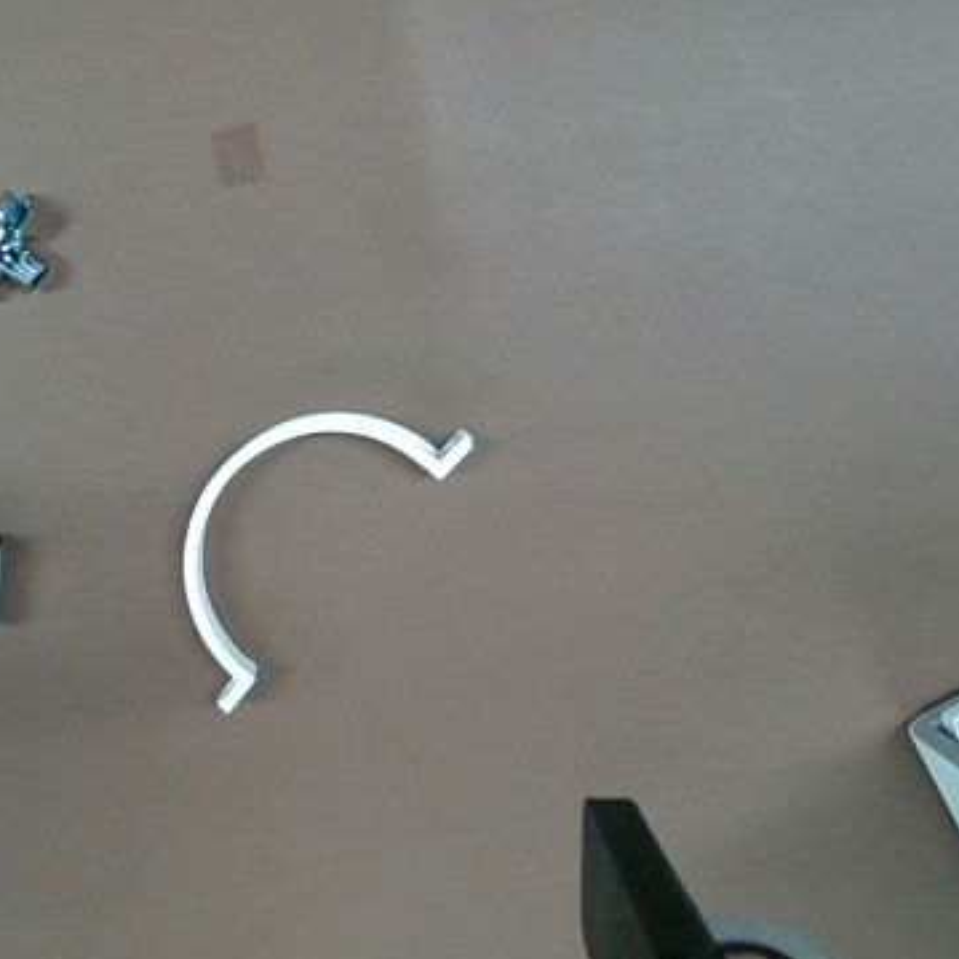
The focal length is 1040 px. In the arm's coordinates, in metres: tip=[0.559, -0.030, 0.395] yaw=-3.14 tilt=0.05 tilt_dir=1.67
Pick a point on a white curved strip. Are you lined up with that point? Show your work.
White curved strip: pixel (319, 423)
Going straight down, the gripper lands at: (325, 448)
Error right in the image ≈ -0.003 m
Error up in the image ≈ 0.015 m
Image right, in the arm's axes = (cos(yaw), sin(yaw)) = (cos(-3.14), sin(-3.14)) = (-1.000, -0.002)
Image up, in the arm's axes = (-sin(yaw), cos(yaw)) = (0.002, -1.000)
Move = error right × image right + error up × image up = -0.003 × (-1.000, -0.002) + 0.015 × (0.002, -1.000) = (0.003, -0.015) m
Target = tip + move = (0.559, -0.030) + (0.003, -0.015) = (0.562, -0.045) m
Distance to move = √(0.003² + (-0.015)²) = 0.015 m
Lined up (within 0.02 m)? 0.015 < 0.02, so yes
